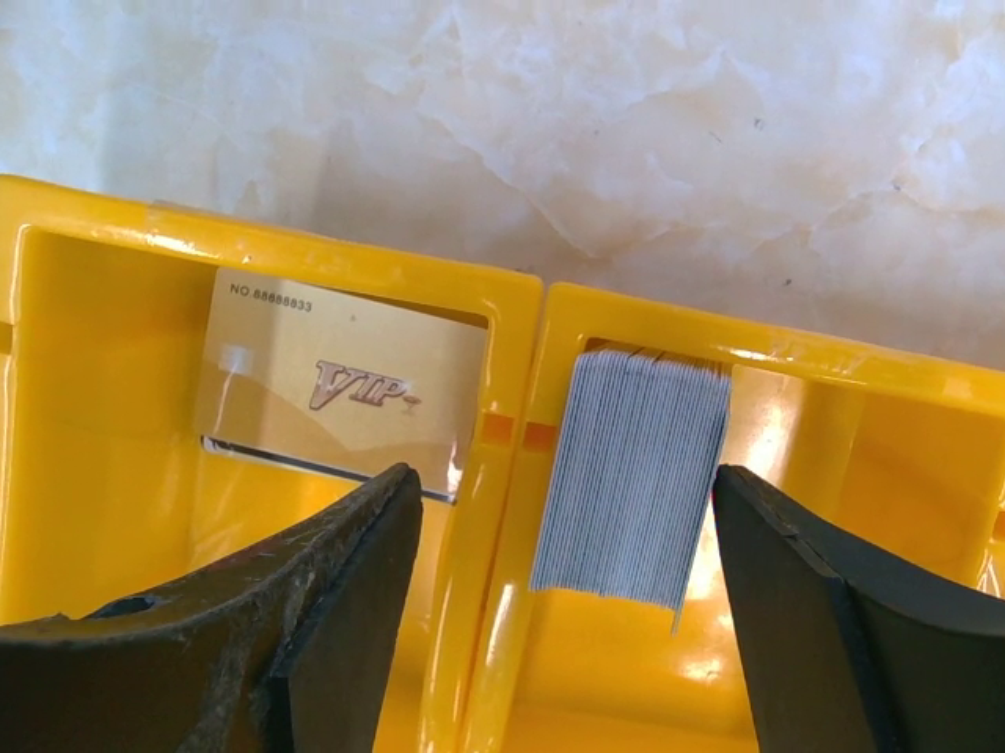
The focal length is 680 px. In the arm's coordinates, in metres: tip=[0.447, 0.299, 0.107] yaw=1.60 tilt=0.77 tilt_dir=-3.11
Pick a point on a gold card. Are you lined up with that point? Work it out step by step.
Gold card: pixel (339, 377)
Spot straight below the gripper: (569, 474)
Gap right in the picture ≈ -0.072 m
Gap up in the picture ≈ 0.015 m
Picture right, in the arm's axes = (cos(yaw), sin(yaw)) = (cos(1.60), sin(1.60)) = (-0.029, 1.000)
Picture up, in the arm's axes = (-sin(yaw), cos(yaw)) = (-1.000, -0.029)
Move = gap right · picture right + gap up · picture up = -0.072 · (-0.029, 1.000) + 0.015 · (-1.000, -0.029) = (-0.013, -0.072) m
New position = tip + move = (0.447, 0.299) + (-0.013, -0.072) = (0.434, 0.227) m
Distance to move = √((-0.013)² + (-0.072)²) = 0.073 m
Lined up (within 0.02 m)? 0.073 ≥ 0.02, so no
